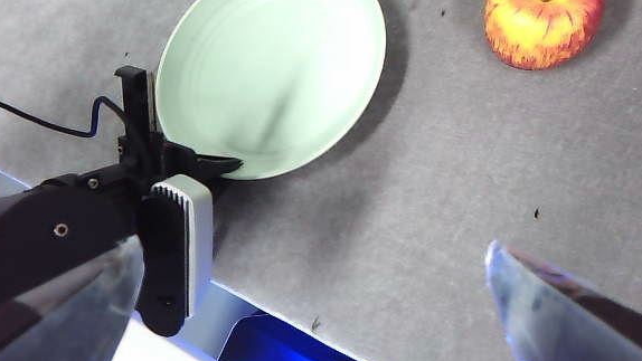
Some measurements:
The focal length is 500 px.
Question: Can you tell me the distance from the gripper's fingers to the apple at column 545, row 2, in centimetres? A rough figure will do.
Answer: 24 cm

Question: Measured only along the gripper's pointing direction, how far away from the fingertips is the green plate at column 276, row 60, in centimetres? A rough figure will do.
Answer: 31 cm

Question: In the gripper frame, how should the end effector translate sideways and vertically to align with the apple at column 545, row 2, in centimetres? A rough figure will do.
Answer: Right by 13 cm, up by 5 cm

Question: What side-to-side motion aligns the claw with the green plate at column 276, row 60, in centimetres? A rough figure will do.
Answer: Left by 3 cm

